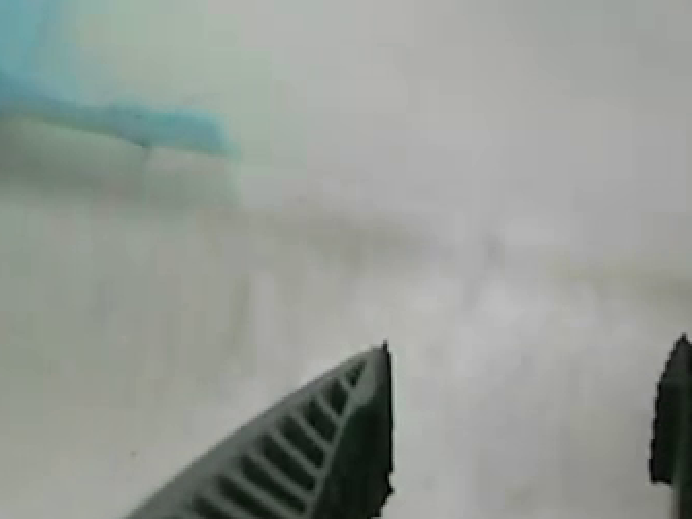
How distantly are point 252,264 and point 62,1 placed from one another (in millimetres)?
75

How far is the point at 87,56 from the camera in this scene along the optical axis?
21.2 centimetres

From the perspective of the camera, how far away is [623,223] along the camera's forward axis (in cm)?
18.9

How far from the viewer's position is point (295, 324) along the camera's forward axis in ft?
0.656

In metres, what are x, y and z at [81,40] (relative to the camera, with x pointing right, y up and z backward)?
(-0.059, 0.049, -0.212)

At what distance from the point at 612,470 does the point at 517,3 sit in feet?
0.325

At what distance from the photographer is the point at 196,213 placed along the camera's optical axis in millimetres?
205

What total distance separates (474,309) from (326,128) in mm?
51

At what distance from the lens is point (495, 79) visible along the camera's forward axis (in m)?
0.195

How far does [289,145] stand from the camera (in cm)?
20.4

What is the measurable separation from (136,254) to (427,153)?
6.6 cm

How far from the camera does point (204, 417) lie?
0.199 metres

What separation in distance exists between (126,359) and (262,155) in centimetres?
5.1

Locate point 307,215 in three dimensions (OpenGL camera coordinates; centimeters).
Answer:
(-0.8, 1.0, -20.3)

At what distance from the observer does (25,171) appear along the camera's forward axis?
21.1cm

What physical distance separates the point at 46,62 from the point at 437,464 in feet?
0.403

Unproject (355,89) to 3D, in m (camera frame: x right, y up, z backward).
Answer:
(0.002, 0.037, -0.202)

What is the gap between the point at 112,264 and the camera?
205 mm
